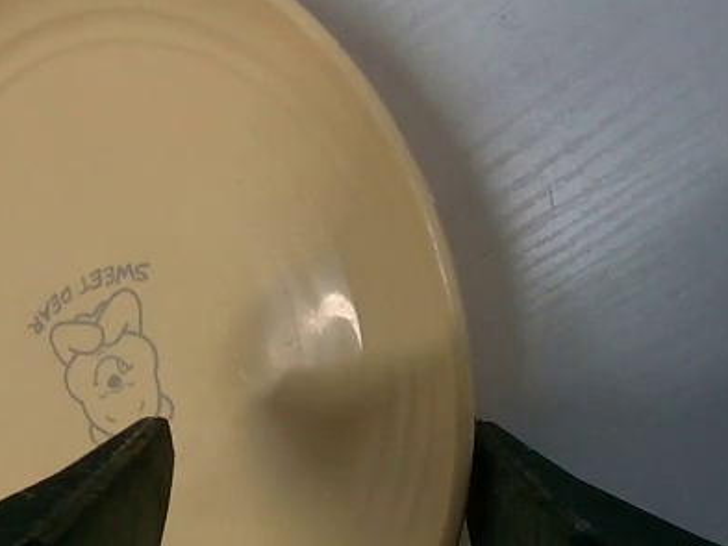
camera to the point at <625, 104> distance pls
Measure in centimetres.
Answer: 13.9 centimetres
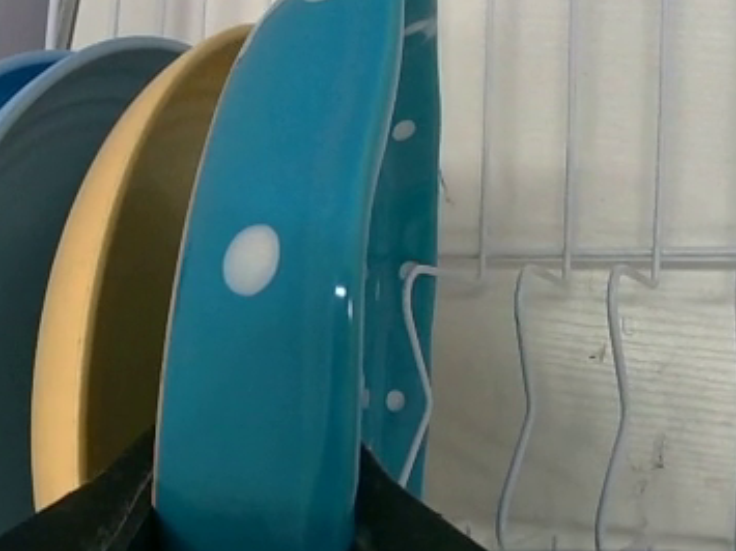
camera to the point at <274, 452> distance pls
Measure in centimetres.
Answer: 8.1 centimetres
